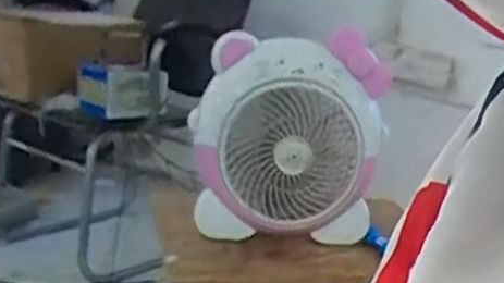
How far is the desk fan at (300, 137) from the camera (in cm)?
97.5
